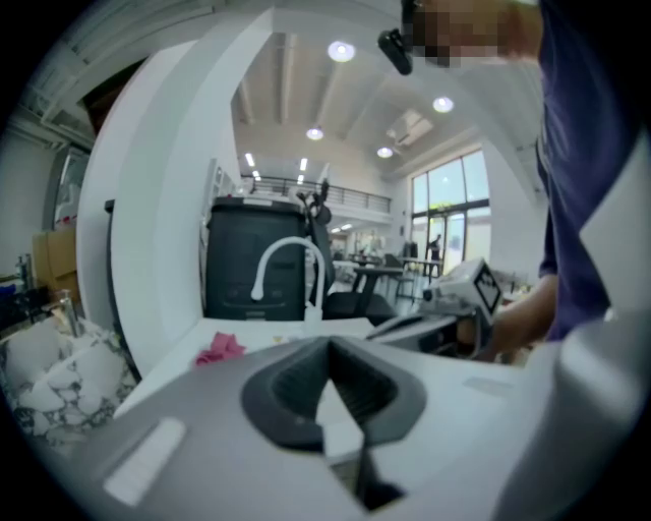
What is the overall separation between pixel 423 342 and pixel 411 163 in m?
6.960

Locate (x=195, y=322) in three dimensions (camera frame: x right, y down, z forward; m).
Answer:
(-0.488, 0.222, 0.446)

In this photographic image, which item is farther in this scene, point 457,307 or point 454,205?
point 454,205

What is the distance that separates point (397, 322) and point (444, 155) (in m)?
6.516

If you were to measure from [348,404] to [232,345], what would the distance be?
1.554 ft

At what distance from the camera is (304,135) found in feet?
16.677

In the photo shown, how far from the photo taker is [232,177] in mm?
2222

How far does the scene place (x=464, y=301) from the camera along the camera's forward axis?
143 mm

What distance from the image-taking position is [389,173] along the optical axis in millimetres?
6073

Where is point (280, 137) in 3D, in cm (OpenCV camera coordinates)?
(-182.8, -487.8, 488.3)

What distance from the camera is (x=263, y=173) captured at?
5.303 meters

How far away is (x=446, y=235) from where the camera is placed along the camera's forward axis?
4.391 metres

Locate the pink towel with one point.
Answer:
(219, 348)

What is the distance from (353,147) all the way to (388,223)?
376.3 cm

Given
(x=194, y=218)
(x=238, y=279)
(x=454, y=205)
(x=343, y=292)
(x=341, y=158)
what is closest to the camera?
(x=194, y=218)

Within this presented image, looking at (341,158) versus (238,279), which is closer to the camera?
(238,279)

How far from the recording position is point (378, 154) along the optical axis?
5098 mm

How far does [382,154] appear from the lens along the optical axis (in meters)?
4.996
